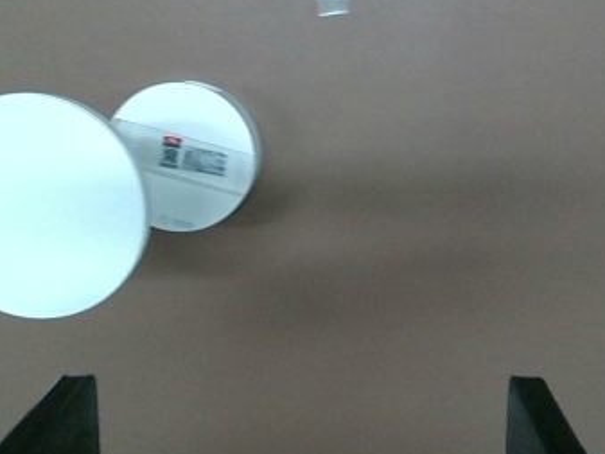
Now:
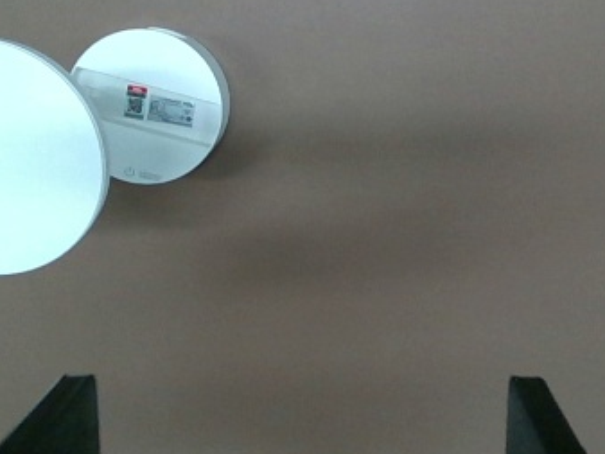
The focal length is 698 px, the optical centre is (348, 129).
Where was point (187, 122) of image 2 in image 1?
[220, 172]
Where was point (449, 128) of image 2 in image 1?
[474, 178]
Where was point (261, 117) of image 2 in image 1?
[291, 167]
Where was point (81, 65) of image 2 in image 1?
[120, 117]
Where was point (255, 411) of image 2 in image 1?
out of view
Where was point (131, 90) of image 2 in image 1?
[167, 141]
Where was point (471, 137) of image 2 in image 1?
[495, 187]
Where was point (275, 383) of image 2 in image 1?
[302, 431]
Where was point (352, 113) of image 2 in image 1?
[379, 164]
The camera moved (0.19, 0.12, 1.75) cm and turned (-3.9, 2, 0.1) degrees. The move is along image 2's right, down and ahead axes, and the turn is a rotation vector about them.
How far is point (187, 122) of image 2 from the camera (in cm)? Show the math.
Match in image 1: (220, 172)
Lens distortion: small
With the camera's turn undone = (220, 172) rotated by (3.9, -2, -0.1) degrees = (195, 125)
Parallax in x = 195 − 187 = 8 px, too small to triangulate
Estimated depth ≈ 53.4 cm
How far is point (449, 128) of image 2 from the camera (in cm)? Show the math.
Match in image 1: (474, 178)
Lens distortion: small
With the camera's turn undone = (474, 178) rotated by (3.9, -2, -0.1) degrees = (449, 130)
Parallax in y = 130 − 128 = 2 px, too small to triangulate
Estimated depth ≈ 55.8 cm
